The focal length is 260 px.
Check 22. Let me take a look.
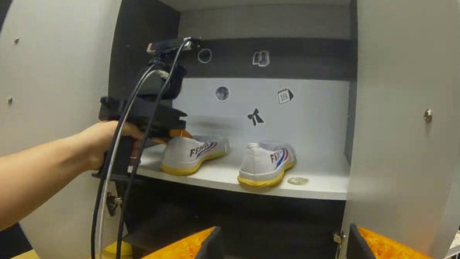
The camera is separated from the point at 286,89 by 61.6 centimeters.
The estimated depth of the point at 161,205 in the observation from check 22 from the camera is 66.6 centimeters.
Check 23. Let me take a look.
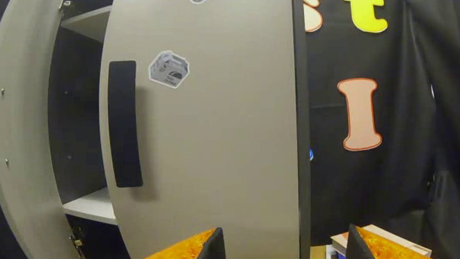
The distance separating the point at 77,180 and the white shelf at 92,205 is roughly 9.8 centimeters.
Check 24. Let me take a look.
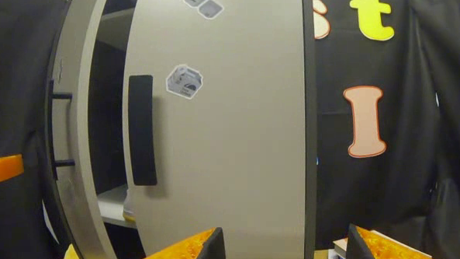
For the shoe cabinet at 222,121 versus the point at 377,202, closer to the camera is the shoe cabinet at 222,121.
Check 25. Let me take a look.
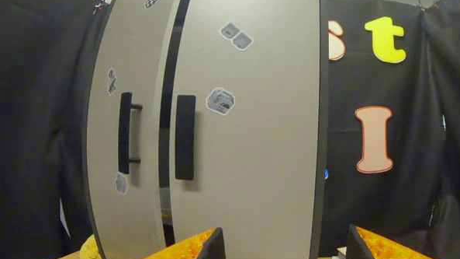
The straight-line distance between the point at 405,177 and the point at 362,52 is 68.1 centimeters.
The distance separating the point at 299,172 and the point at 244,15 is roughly 32.4 centimeters.
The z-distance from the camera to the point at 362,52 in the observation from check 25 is 96.9 centimeters.
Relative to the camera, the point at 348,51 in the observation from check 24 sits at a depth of 90.6 centimeters.
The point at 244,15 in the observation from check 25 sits 40.1 centimeters from the camera.
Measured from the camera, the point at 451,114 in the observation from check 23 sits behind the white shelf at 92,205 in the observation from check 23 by 17.2 centimeters.
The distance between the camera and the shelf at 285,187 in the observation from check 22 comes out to 38.8 centimeters.
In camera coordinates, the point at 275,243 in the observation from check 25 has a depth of 39.0 centimeters.
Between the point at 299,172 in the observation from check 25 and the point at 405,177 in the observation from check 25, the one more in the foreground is the point at 299,172 in the observation from check 25.
